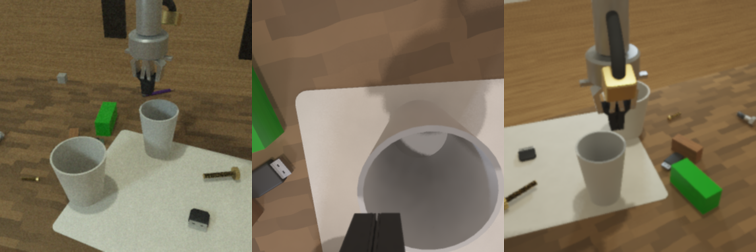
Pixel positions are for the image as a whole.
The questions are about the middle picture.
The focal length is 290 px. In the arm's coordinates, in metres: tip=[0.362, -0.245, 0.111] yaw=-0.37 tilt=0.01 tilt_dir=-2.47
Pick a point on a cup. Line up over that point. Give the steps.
Cup: at (432, 179)
Where the gripper would land: (389, 134)
Gap right in the picture: about 0.032 m
Gap up in the picture: about -0.027 m
Picture right, in the arm's axes = (cos(yaw), sin(yaw)) = (cos(-0.37), sin(-0.37)) = (0.932, -0.362)
Picture up, in the arm's axes = (-sin(yaw), cos(yaw)) = (0.362, 0.932)
Move = gap right * picture right + gap up * picture up = 0.032 * (0.932, -0.362) + (-0.027) * (0.362, 0.932) = (0.020, -0.037) m
Target = tip + move = (0.362, -0.245) + (0.020, -0.037) = (0.382, -0.282) m
Length of the move = sqrt(0.020^2 + (-0.037)^2) = 0.042 m
Lined up to begin with (within 0.02 m)? 0.042 >= 0.02, so no
